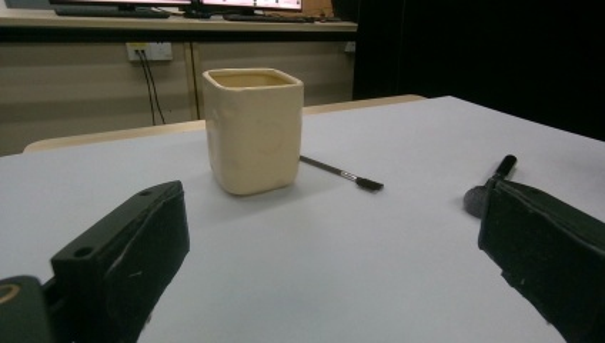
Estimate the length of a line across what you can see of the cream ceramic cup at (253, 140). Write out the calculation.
Real span ≈ 13.3 cm
Edges: (253, 69), (253, 193)
Span in the image = 193 - 69 = 124 px
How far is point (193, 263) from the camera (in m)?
0.229
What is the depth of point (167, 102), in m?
1.408
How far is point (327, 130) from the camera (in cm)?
48.2
